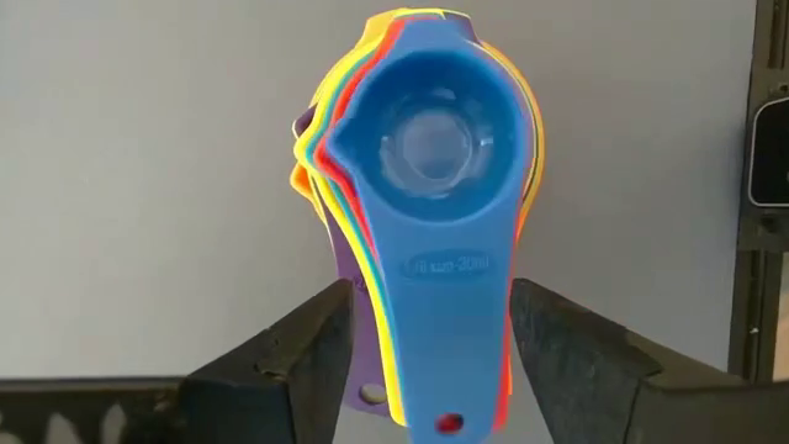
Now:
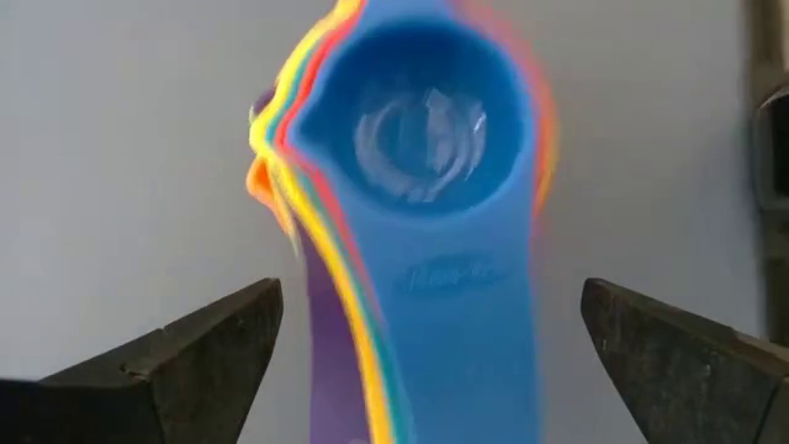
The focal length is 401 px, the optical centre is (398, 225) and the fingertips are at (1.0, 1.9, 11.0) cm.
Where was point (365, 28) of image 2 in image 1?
[390, 61]
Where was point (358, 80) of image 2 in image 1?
[385, 100]
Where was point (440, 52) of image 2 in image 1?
[451, 75]
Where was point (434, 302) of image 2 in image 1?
[434, 288]
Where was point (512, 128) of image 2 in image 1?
[503, 147]
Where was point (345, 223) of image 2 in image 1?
[367, 224]
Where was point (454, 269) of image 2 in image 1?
[451, 262]
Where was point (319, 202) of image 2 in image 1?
[348, 206]
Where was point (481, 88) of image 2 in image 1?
[480, 110]
